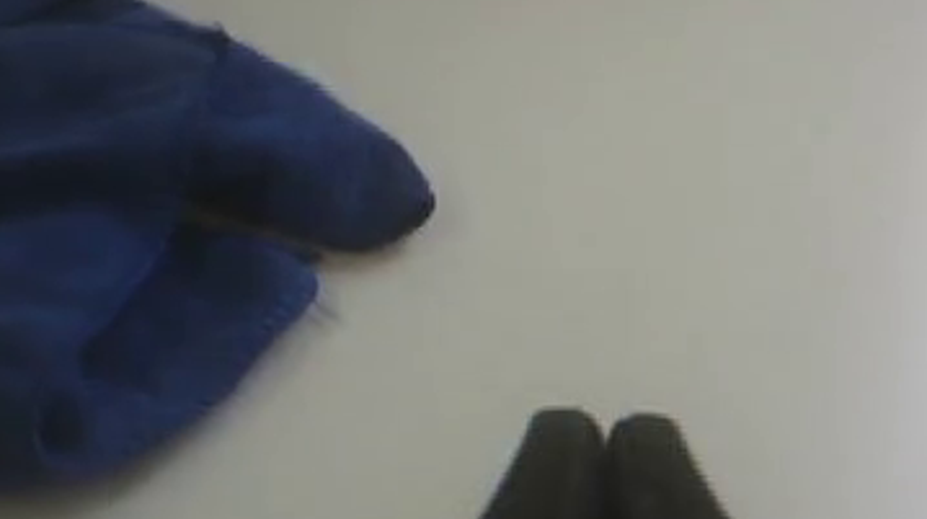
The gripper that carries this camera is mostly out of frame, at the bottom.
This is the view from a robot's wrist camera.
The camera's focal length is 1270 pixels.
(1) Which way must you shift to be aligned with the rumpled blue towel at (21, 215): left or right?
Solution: left
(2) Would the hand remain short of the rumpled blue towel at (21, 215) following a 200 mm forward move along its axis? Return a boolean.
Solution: true
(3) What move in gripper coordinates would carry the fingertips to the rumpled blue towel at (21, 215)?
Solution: 167 mm to the left, 72 mm down and 249 mm forward
